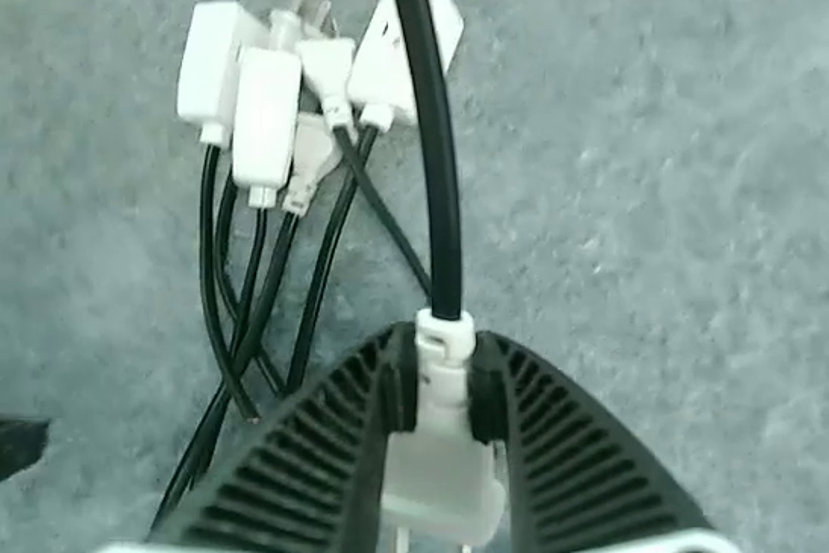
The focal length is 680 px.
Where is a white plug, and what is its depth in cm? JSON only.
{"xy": [223, 28], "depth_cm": 26.3}
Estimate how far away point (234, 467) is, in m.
0.090
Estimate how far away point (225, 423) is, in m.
0.236
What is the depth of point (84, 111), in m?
0.315
